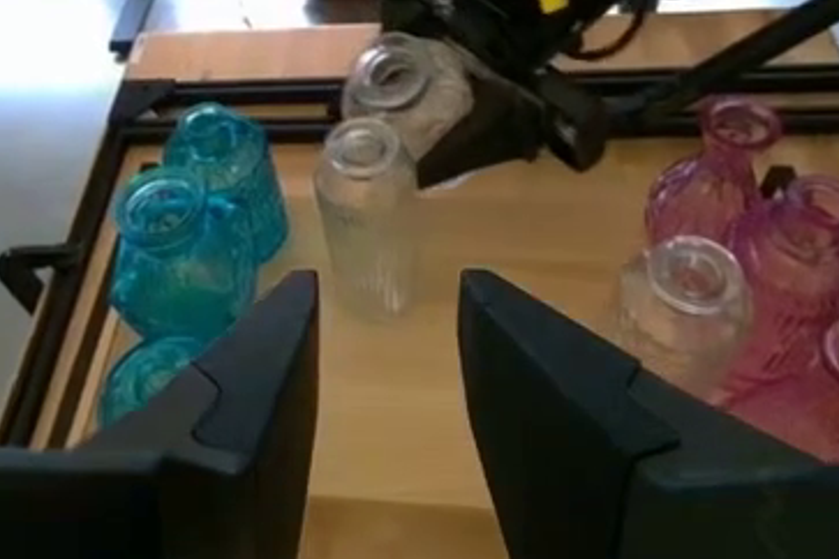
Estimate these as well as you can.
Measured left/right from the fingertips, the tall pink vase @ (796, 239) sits 20.0cm right.
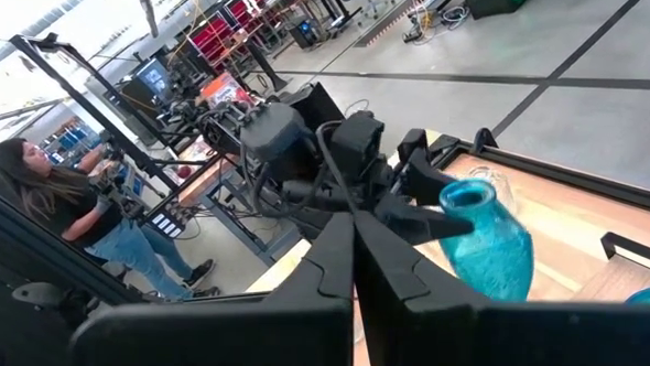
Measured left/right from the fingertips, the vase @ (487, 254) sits 13.6cm right.
